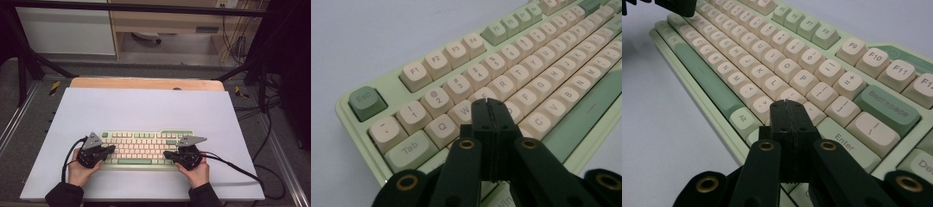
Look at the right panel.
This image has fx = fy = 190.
How wide should I open the fingers to get around the Backspace key seen at (888, 107)? I'd put it at 1.7 centimeters.
Give me the range from the camera to the Backspace key seen at (888, 107). Its depth is about 11.9 centimeters.
